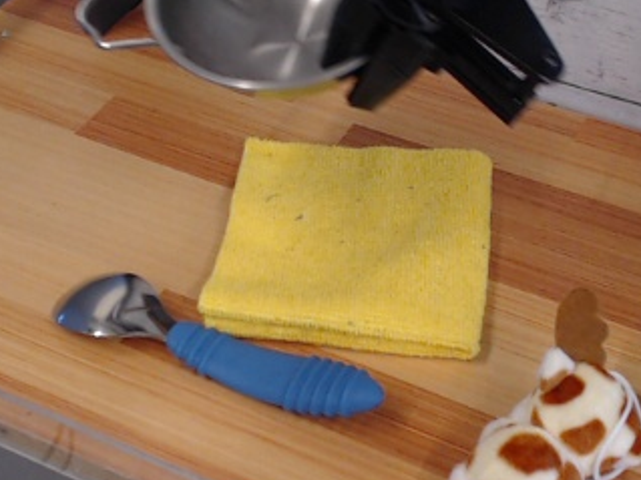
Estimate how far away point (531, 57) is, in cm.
38.0
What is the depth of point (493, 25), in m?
0.380
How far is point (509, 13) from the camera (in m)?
0.385
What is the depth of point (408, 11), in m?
0.396
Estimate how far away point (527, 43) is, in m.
0.382
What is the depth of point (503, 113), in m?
0.401
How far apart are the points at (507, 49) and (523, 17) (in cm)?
1.6
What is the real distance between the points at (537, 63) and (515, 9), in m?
0.020
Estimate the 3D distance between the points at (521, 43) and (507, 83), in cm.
1.9
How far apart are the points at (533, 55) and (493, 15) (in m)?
0.018
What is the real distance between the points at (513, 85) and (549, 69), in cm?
1.6
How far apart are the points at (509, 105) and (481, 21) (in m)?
0.032
